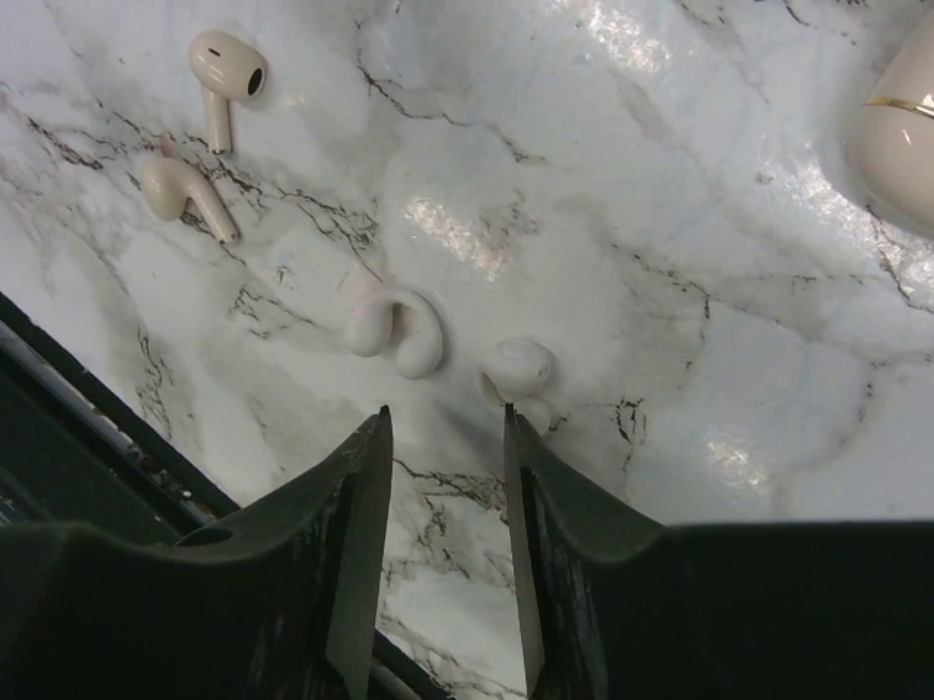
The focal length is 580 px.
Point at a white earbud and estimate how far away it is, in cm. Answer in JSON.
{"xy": [231, 69], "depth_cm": 14.9}
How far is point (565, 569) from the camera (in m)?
0.061
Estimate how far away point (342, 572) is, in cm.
9.3
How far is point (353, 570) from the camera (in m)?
0.101
